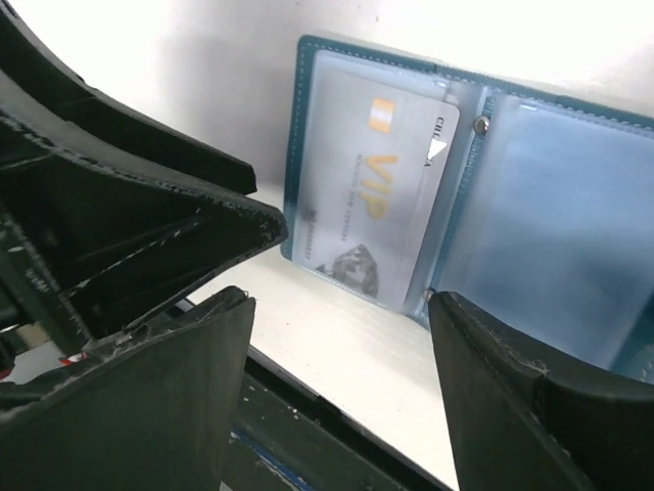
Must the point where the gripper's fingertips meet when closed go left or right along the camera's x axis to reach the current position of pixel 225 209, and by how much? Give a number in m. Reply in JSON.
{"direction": "left", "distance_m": 0.041}

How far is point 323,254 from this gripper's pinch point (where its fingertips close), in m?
0.05

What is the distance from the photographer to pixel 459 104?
143 mm

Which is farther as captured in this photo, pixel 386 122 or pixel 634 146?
pixel 386 122

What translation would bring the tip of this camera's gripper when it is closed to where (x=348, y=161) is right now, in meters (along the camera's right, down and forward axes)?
(0.004, -0.051, 0.025)

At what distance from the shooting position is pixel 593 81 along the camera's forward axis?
0.13 meters

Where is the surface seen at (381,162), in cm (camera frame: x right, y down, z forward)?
(2.1, -3.1, 16.6)

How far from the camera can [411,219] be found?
167 mm

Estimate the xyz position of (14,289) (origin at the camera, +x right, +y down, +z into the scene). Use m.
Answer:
(-0.095, 0.014, 0.138)

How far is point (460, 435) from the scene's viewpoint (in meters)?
0.11

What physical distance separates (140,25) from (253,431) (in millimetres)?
264

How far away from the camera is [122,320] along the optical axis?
0.514ft

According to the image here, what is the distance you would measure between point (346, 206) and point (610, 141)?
0.314 feet

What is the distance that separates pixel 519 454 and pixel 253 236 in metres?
0.12

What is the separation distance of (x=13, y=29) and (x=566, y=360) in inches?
7.65

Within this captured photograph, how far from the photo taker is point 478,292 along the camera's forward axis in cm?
16.0

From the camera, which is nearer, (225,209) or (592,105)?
(592,105)

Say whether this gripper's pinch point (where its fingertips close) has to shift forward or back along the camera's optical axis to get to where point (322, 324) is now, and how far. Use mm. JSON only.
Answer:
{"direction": "forward", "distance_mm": 84}

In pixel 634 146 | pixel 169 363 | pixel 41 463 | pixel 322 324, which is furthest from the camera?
pixel 322 324

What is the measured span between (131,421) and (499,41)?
0.14 metres

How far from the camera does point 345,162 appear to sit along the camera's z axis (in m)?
0.17

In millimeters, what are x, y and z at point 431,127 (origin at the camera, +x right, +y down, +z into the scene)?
(36, -41, 150)

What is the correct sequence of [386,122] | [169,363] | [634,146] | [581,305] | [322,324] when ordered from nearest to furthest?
[169,363]
[634,146]
[581,305]
[386,122]
[322,324]

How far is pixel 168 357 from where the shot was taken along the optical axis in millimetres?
87

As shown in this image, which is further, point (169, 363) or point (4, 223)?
point (4, 223)

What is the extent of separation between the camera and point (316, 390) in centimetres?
25.6
